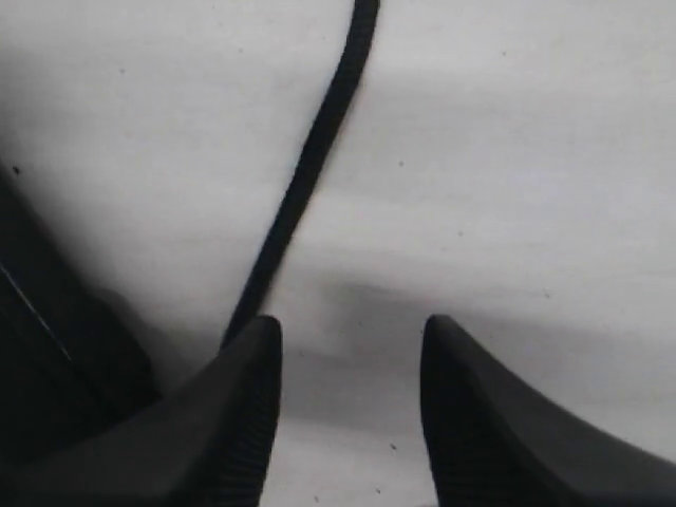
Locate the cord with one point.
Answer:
[306, 168]

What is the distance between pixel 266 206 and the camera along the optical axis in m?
0.152

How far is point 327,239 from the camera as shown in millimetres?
152

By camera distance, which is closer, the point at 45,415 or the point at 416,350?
the point at 45,415

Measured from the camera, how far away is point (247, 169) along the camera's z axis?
0.492 ft

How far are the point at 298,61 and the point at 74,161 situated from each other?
7.1cm

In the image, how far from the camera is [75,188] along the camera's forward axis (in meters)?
0.154

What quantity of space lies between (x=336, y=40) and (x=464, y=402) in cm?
10.0

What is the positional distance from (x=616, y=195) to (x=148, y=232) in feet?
0.439

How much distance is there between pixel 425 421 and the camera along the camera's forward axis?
4.53 inches

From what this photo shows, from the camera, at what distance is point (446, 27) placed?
0.458ft

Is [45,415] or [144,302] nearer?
[45,415]

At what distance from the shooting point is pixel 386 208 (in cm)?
15.0

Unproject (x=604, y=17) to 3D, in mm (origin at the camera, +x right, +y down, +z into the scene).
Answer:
(70, -56, 137)

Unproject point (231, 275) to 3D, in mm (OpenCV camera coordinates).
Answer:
(-31, 13, 156)

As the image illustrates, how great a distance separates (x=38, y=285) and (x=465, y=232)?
0.116 meters

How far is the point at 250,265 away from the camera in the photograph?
0.155 meters
